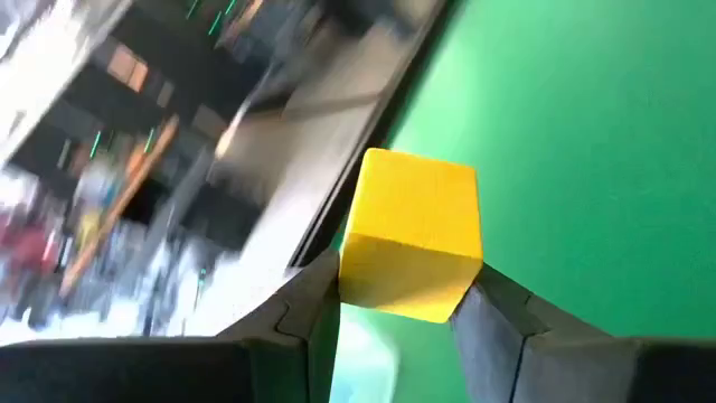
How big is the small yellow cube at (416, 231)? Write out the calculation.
Physical size ≈ 4.0 cm
Opposite edges: (400, 314), (431, 160)
Size in pixels = sqrt((431 - 400)^2 + (314 - 160)^2) = 157 px
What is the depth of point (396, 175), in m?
0.09
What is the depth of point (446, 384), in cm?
19.4
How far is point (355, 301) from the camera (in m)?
0.09
